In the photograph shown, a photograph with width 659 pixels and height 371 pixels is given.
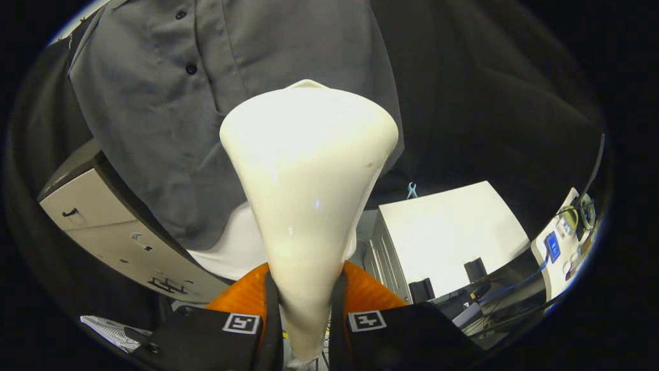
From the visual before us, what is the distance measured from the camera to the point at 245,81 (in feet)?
0.609

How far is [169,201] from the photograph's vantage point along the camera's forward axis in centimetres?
24.6

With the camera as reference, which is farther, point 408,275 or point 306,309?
point 408,275

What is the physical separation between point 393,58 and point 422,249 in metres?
0.829

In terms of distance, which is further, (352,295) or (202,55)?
(202,55)

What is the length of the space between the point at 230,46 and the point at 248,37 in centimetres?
2.3

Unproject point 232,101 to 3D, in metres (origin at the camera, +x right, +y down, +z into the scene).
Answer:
(-0.106, -0.107, 0.197)

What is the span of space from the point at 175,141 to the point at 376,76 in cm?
26.1

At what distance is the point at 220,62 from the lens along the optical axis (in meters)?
0.163

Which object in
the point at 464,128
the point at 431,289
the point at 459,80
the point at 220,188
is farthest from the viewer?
the point at 464,128

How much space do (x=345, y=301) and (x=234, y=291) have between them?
0.057m

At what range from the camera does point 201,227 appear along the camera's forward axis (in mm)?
292

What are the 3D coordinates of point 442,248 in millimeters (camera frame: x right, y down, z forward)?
(354, 223, 553)

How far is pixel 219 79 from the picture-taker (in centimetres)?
17.6

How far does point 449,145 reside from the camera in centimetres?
98.3

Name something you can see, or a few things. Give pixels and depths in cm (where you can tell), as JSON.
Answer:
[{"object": "cream-white garment steamer", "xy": [307, 195]}, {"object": "white-topped table", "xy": [448, 233], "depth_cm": 58.8}, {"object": "blue screen", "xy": [556, 245]}, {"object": "dark grey button-up shirt", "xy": [250, 66], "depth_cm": 17.6}, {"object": "white garment", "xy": [231, 252]}]

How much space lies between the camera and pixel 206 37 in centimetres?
13.7

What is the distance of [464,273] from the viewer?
1.583 feet
